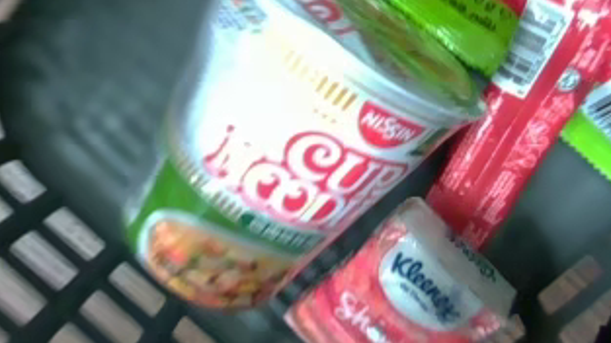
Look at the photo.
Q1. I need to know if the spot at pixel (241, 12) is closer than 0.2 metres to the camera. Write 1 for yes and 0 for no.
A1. 1

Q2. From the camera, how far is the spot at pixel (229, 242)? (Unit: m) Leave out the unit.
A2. 0.196

